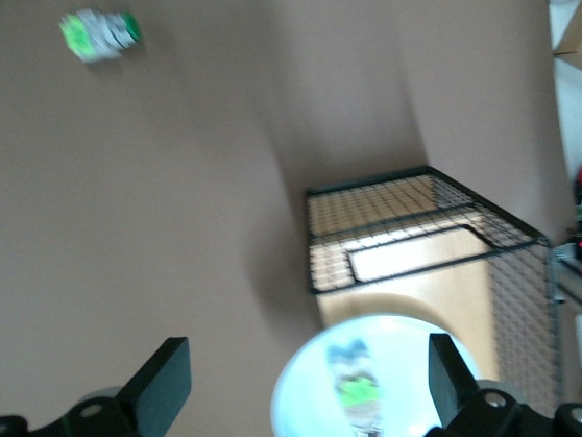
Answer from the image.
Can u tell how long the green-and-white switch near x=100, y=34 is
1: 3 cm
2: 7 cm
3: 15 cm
2
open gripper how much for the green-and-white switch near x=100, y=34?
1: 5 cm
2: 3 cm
1
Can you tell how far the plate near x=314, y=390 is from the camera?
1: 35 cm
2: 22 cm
1
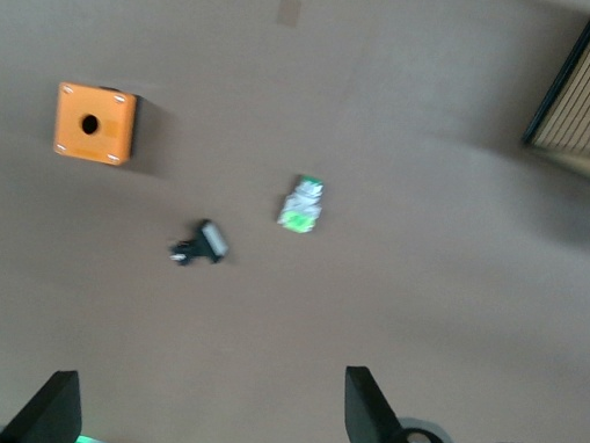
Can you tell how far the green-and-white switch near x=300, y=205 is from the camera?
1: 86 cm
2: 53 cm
2
